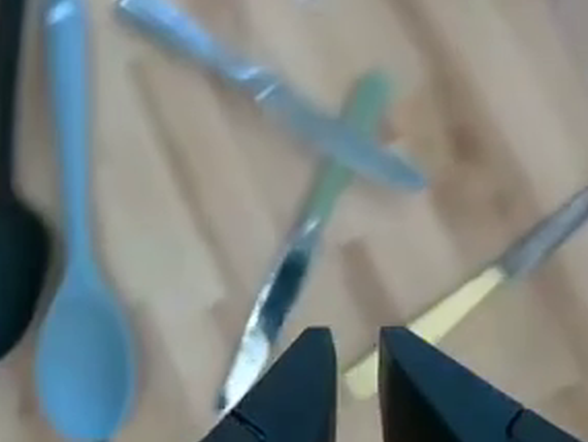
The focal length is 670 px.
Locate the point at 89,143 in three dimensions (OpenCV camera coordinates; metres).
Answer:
(-0.123, -0.046, 0.407)

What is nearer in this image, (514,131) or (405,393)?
(405,393)

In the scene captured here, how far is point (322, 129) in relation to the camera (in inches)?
15.77

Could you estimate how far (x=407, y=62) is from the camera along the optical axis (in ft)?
1.329

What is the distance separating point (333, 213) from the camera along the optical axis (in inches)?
15.64

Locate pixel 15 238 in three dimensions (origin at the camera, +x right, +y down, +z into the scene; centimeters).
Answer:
(-16.1, 1.0, 38.8)

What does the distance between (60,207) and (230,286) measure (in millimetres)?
112

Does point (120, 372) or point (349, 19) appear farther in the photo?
point (349, 19)

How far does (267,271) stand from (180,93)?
0.119 meters

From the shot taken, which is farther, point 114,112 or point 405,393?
point 114,112

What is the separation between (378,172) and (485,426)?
13.10 inches

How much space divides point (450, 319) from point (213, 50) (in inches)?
8.30

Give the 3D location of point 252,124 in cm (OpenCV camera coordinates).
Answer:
(-2.5, -5.7, 40.5)

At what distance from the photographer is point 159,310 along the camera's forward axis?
0.396m

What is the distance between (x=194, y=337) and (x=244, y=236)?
0.217ft

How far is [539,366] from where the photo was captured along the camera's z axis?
38.3 centimetres

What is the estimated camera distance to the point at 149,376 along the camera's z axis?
1.285ft

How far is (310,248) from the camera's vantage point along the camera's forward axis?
395mm

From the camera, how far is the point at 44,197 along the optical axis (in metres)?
0.404

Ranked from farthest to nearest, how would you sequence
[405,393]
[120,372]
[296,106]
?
[296,106]
[120,372]
[405,393]

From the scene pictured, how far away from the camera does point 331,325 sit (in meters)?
0.391

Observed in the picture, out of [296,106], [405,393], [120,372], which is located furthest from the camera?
[296,106]

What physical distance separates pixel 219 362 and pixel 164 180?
0.113 meters
